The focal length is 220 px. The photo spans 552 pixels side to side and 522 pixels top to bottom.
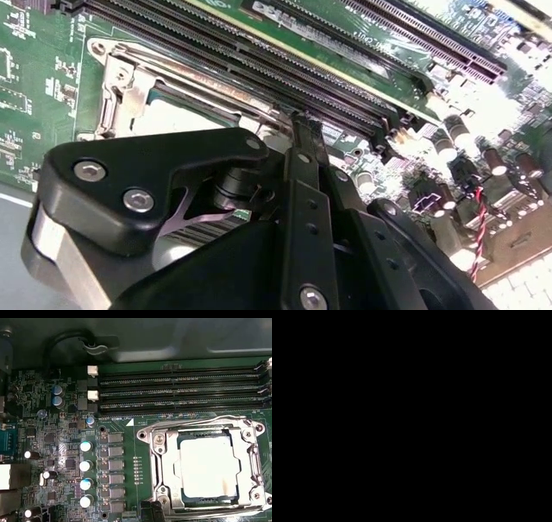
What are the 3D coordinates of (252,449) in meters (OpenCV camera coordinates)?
(0.090, 0.023, 0.167)

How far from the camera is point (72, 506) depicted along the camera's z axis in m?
0.166

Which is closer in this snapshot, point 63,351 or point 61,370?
point 63,351

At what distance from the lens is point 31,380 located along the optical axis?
0.617 feet

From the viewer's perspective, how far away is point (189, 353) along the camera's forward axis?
0.183 m

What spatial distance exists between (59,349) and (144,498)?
130 mm

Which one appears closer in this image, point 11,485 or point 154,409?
point 11,485

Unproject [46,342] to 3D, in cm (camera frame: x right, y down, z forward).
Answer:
(-6.4, -5.6, 15.7)

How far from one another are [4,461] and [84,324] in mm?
121

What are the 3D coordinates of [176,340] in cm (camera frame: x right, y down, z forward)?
(3.1, -6.0, 16.8)

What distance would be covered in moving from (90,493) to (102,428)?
5.1cm

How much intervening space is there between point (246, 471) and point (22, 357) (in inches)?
7.63

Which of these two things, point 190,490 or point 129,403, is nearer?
point 190,490

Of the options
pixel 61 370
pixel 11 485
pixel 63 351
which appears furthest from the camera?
pixel 61 370

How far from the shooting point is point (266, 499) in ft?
0.546

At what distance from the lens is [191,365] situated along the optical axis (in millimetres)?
187

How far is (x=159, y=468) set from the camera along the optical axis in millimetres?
166

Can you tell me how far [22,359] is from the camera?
0.580ft

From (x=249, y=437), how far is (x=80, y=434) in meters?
0.133

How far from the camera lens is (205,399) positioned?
7.11 inches

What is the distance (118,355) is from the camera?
18.5 centimetres

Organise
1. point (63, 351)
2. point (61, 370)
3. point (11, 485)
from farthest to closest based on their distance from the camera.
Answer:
point (61, 370) > point (63, 351) > point (11, 485)
